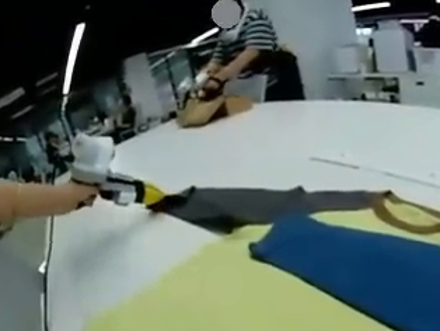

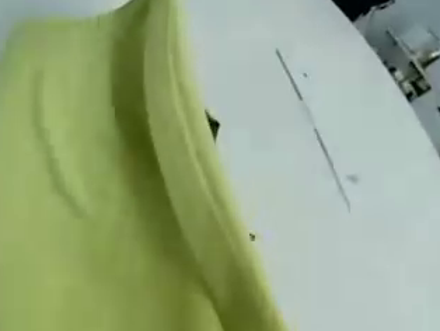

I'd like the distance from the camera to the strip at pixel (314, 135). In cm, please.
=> about 37 cm
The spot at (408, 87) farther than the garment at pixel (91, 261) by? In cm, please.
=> about 243 cm
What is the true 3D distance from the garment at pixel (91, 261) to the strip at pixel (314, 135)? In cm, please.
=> about 31 cm
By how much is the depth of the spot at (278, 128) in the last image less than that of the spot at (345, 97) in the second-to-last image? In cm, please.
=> 256 cm
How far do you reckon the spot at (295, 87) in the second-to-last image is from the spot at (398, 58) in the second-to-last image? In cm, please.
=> about 108 cm
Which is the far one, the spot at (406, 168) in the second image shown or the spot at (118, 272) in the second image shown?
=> the spot at (406, 168) in the second image shown
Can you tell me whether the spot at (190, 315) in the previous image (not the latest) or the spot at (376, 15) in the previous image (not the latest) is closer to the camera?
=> the spot at (190, 315) in the previous image (not the latest)
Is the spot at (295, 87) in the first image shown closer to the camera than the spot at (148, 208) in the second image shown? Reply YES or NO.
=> NO
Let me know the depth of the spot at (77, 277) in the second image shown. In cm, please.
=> about 14 cm
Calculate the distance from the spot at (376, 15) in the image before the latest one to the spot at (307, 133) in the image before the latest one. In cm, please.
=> about 592 cm
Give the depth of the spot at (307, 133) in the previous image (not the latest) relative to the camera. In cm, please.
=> about 80 cm
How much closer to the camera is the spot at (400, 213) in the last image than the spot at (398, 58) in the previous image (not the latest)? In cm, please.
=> 166 cm
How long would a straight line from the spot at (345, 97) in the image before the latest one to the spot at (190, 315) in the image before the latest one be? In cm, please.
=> about 307 cm
